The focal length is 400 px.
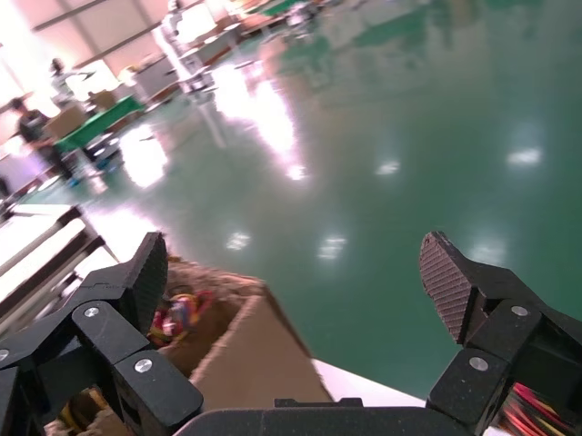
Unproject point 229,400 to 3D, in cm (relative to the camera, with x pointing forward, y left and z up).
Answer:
(32.2, 5.1, -15.0)

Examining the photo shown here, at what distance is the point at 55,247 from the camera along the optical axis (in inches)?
42.79

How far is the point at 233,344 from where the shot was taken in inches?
13.02

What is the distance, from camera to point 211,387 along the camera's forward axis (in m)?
0.310

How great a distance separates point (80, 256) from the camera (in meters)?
1.119

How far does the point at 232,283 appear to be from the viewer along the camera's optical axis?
394 mm

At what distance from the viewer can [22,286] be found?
1003 mm

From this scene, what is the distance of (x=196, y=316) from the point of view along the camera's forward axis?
371 millimetres

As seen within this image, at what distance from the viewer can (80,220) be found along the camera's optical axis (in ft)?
3.746

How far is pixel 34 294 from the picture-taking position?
1.024 meters
